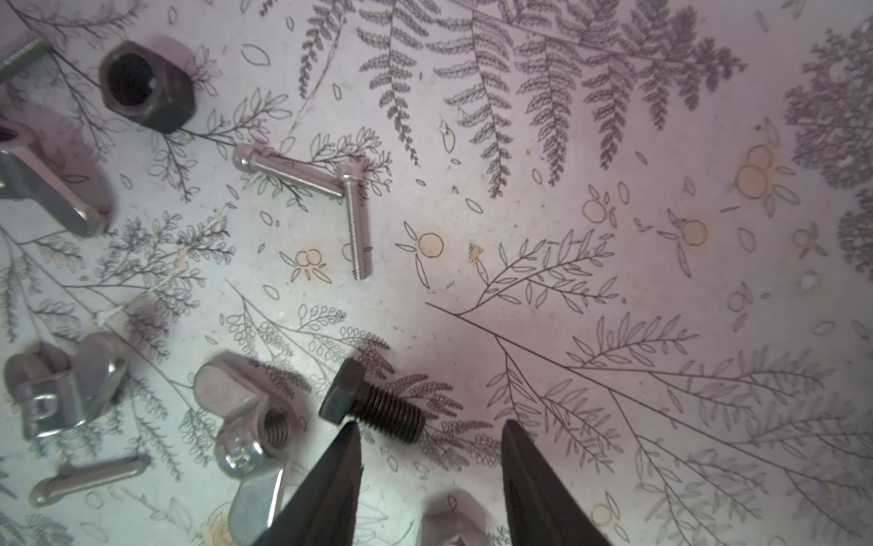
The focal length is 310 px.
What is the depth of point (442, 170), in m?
0.105
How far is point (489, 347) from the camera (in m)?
0.108
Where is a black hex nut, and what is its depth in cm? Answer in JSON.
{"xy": [147, 88], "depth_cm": 10.2}
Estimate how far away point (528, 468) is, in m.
0.074
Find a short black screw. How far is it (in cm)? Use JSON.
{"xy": [373, 404], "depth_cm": 9.7}
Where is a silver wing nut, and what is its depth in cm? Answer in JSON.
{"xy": [250, 426], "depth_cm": 9.4}
